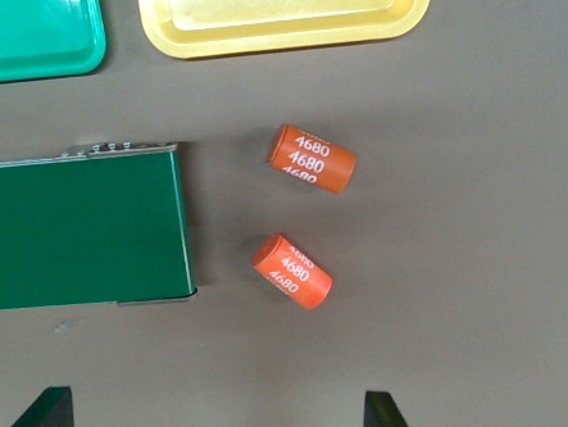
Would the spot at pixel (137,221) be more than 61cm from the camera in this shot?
No.
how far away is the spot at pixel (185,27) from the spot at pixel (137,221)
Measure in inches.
7.6in.
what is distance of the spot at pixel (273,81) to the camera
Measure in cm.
50.3cm.
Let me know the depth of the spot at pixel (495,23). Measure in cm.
49.5cm.
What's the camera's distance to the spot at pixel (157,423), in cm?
63.9cm.
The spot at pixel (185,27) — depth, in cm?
48.0cm.
